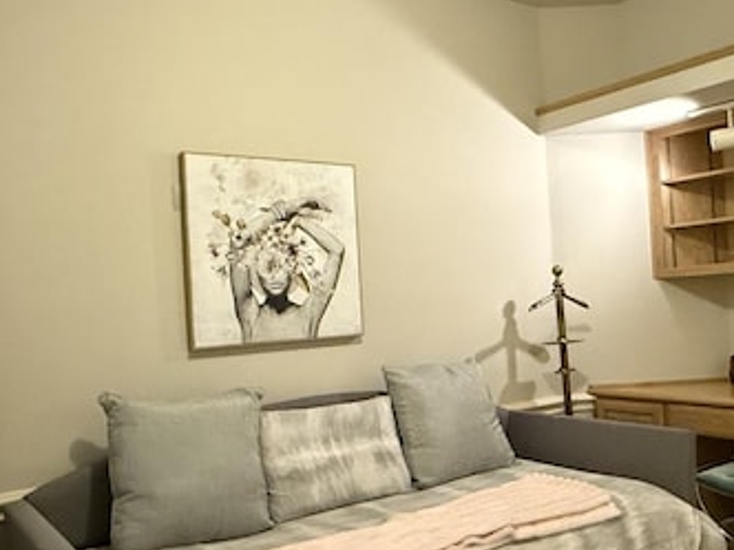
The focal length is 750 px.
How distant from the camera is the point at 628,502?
2412mm

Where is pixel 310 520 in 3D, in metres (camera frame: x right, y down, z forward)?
(-0.18, 0.83, 2.55)

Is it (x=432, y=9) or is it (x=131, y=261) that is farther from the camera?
(x=432, y=9)

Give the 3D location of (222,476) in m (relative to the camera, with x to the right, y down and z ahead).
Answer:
(-0.44, 0.63, 2.40)

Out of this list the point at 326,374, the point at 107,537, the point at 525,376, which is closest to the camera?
the point at 107,537

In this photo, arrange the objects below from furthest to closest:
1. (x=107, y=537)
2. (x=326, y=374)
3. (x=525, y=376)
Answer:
1. (x=525, y=376)
2. (x=326, y=374)
3. (x=107, y=537)

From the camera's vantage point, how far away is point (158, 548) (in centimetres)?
232

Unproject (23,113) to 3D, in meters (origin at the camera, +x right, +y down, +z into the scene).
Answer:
(-1.09, -0.52, 2.56)

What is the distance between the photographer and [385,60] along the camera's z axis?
3317 mm

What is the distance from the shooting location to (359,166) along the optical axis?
10.5 ft

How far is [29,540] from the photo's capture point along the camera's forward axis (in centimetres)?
202

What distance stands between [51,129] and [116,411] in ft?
3.14

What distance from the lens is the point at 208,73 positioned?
2898mm

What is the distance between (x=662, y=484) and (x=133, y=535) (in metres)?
1.77

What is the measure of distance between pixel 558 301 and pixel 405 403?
3.22 feet

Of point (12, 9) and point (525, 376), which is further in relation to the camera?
point (525, 376)

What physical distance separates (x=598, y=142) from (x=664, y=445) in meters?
1.74

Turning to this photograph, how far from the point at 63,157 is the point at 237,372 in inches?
37.4

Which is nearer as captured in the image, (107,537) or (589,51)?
(107,537)

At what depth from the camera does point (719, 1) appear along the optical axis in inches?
133

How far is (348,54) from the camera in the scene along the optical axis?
3217mm

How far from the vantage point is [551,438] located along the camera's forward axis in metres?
3.07

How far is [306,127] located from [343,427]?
1.21 meters
